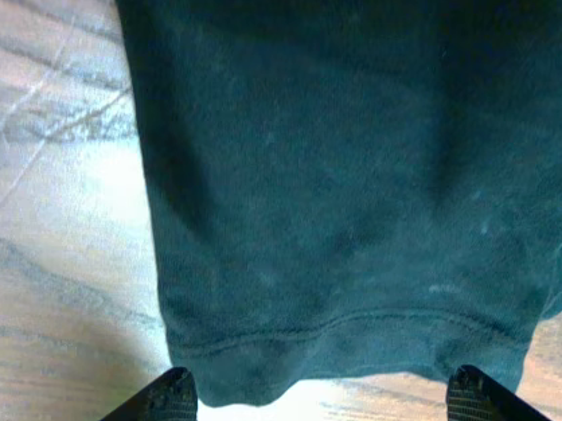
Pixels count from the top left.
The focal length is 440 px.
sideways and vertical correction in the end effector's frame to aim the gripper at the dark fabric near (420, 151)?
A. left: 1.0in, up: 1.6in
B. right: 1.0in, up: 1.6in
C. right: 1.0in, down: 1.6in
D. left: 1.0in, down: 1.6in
B
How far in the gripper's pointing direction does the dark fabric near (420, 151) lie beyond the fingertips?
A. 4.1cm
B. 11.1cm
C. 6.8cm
A
